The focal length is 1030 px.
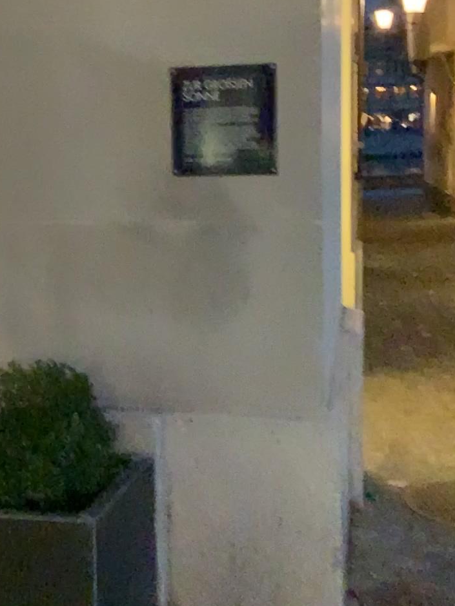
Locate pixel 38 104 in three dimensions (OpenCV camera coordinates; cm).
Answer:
(-51, -54, 272)

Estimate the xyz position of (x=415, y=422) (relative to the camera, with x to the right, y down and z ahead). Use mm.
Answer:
(900, 573, 5000)

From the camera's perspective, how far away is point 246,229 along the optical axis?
266 centimetres

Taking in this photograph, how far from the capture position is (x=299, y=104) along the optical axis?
2.57m

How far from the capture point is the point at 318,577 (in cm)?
278

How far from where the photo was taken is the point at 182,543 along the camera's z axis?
2.83m

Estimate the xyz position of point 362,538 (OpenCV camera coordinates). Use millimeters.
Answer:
(444, 779, 3455)

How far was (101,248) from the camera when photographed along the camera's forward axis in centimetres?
276

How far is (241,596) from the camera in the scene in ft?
9.30

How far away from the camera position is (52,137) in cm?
273

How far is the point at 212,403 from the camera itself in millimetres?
2767

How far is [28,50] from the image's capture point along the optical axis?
8.87 feet
